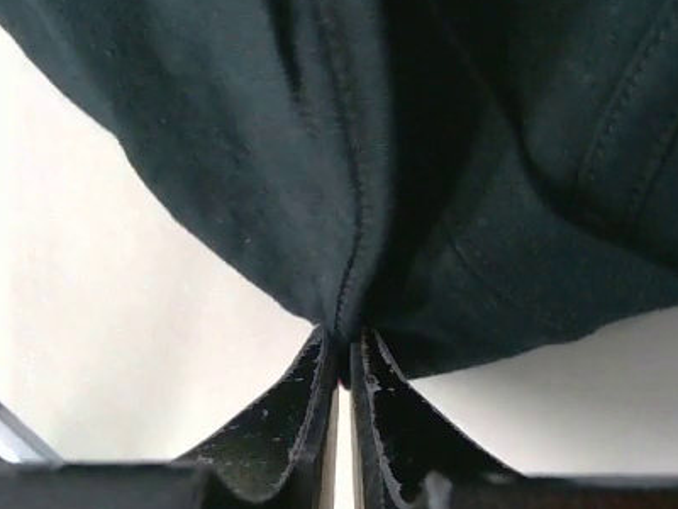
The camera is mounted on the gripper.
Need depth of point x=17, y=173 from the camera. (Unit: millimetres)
Roughly 204 mm.
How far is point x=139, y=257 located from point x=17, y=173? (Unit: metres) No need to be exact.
Roughly 0.05 m.
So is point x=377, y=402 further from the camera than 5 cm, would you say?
Yes.
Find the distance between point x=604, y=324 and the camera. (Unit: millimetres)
Roughly 130 mm.
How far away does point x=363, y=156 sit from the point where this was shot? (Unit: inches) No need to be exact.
Roughly 5 in.
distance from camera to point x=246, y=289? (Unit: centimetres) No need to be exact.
Roughly 17 cm.
